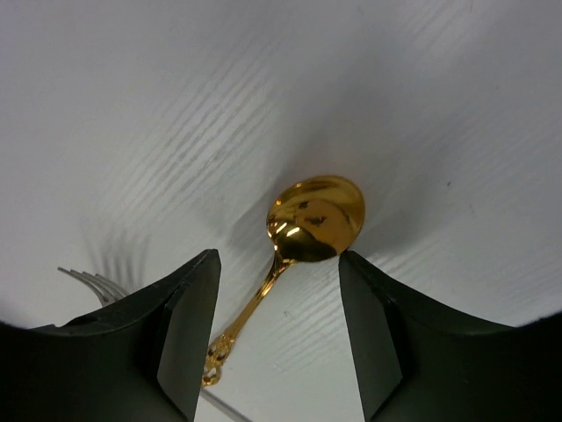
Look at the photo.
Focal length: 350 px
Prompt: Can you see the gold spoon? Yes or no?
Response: yes

